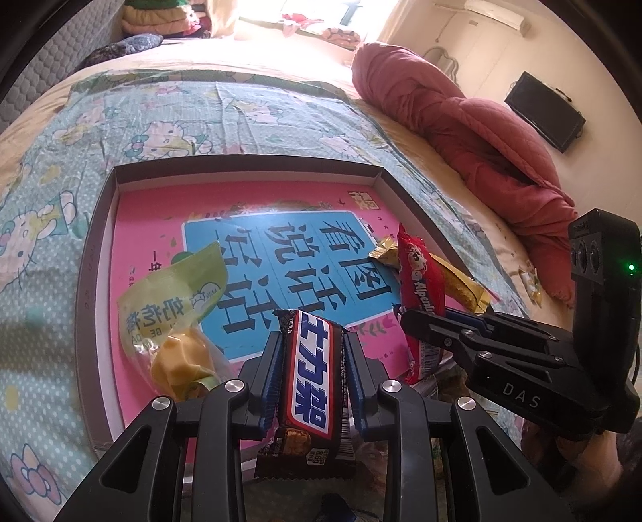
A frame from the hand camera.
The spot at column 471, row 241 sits 34.0 cm from the camera.
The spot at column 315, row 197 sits 24.4 cm from the camera.
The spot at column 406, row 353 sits 17.1 cm from the camera.
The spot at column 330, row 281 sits 18.5 cm from the camera.
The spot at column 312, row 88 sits 49.9 cm from the camera.
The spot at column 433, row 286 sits 14.8 cm from the camera.
